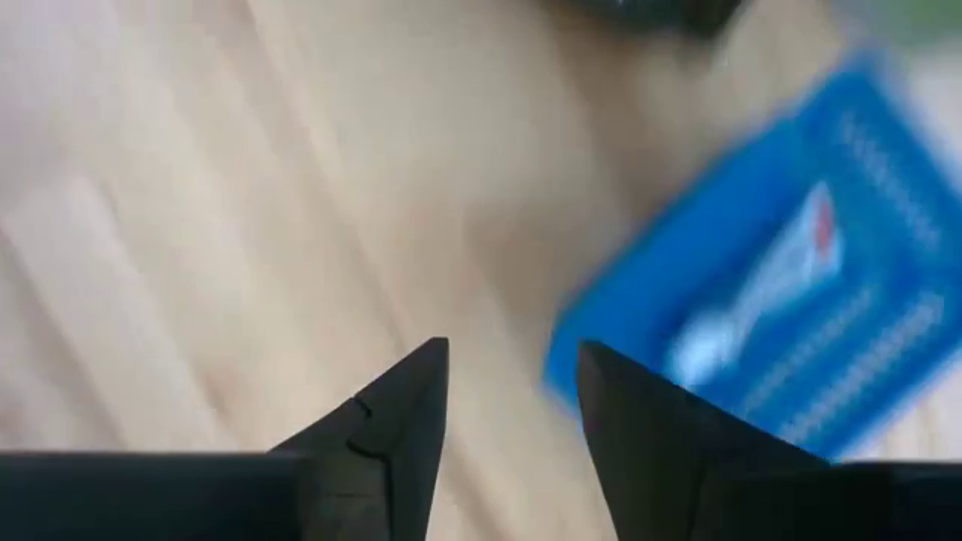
* **the toothpaste tube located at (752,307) lateral offset from jaws:** right 0.108 m
* **TCP to the toothpaste tube along tool axis:** 0.096 m
